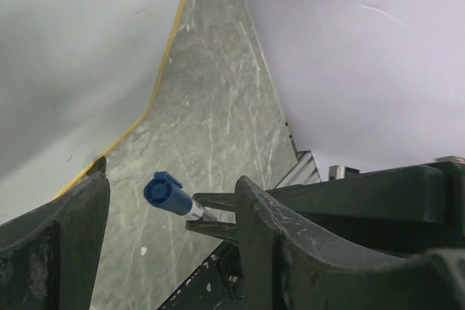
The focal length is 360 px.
Sideways adjustment for the blue-capped marker?
Answer:
0.2 centimeters left to line up with the blue-capped marker.
Can you tell how far the blue-capped marker is from the camera?
Answer:
Its depth is about 13.7 centimeters.
